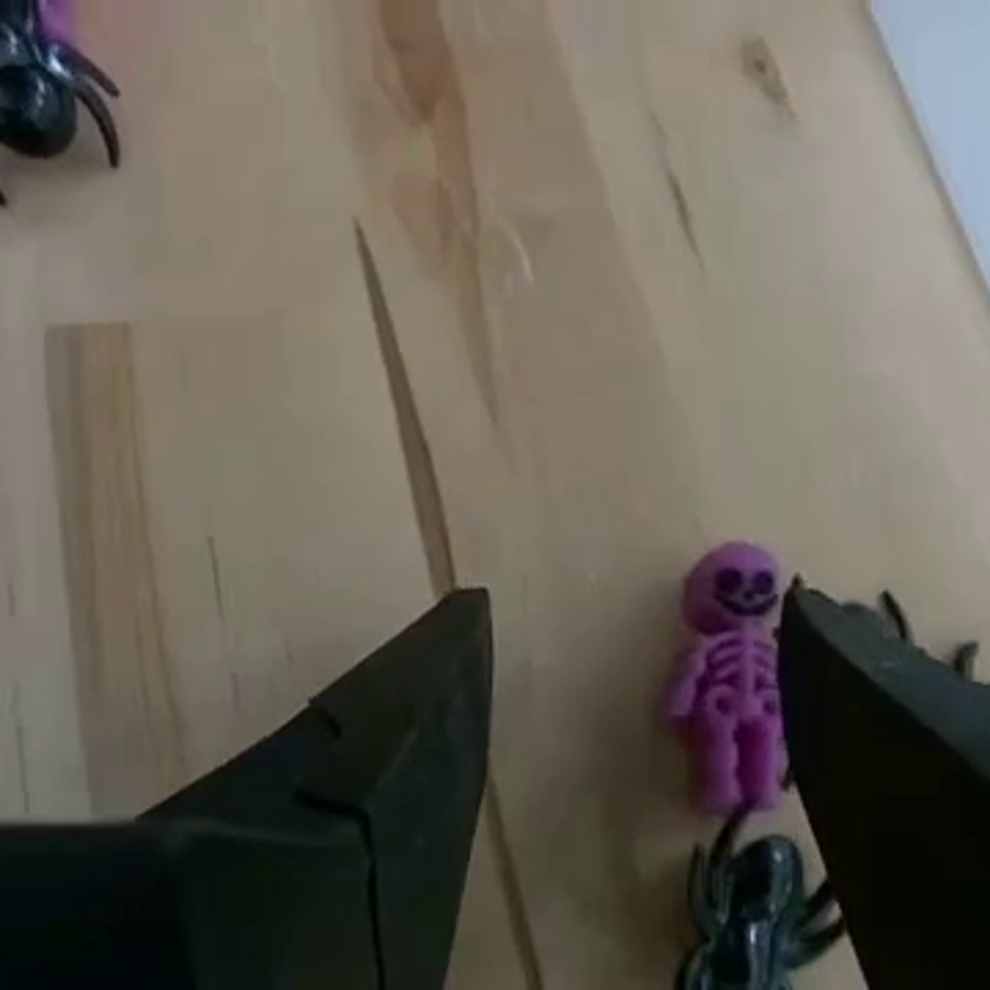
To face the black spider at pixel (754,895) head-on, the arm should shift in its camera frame down.
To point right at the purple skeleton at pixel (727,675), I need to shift 0.010m to the right and 0.006m down.
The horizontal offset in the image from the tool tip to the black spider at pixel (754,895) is 0.013m to the right.
